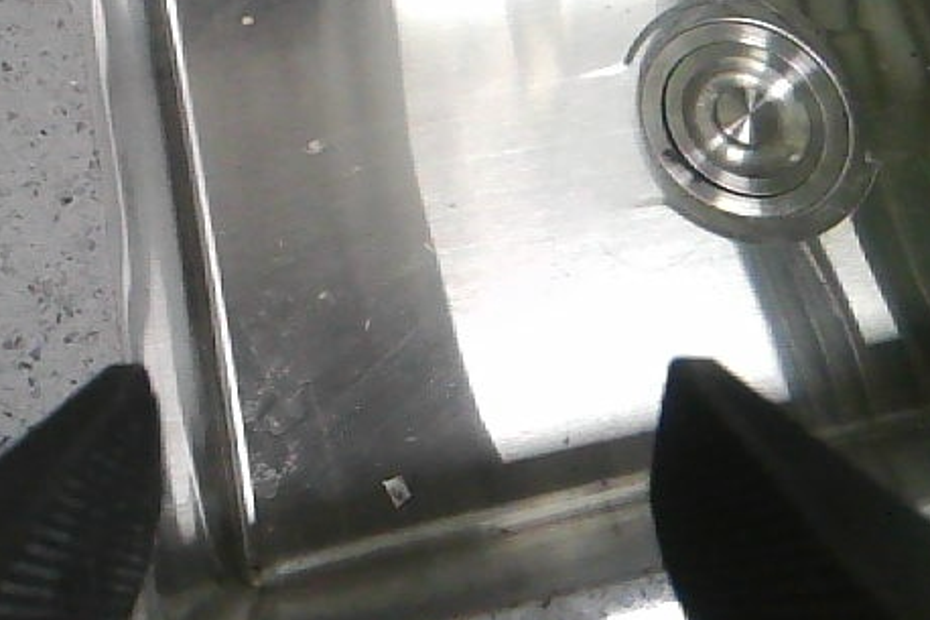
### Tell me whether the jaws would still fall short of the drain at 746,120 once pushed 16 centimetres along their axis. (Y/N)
Y

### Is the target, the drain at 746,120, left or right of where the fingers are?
right

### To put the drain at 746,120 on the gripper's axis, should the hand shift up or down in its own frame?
down

